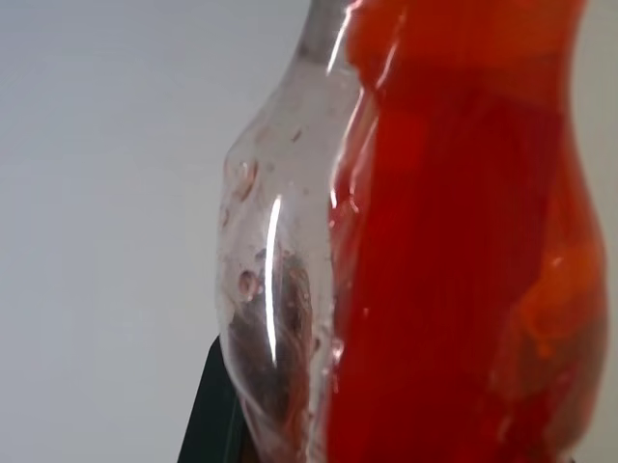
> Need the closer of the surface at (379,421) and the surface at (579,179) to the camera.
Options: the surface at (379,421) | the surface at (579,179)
the surface at (379,421)
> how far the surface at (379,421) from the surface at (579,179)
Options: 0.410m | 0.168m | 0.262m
0.262m
